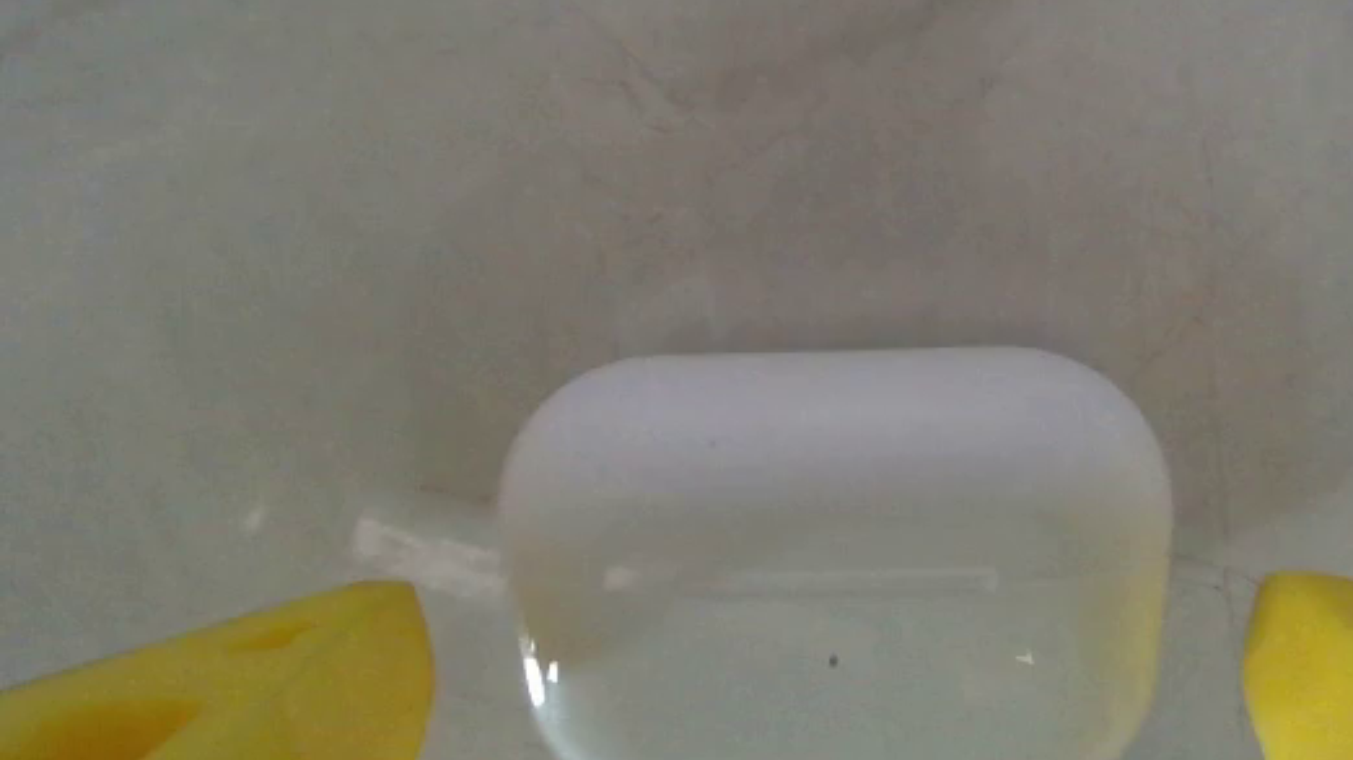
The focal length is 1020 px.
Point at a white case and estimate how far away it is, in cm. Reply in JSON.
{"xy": [830, 569], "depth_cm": 8.6}
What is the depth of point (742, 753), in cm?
9.3
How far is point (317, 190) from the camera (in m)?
0.097
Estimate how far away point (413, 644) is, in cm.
9.2
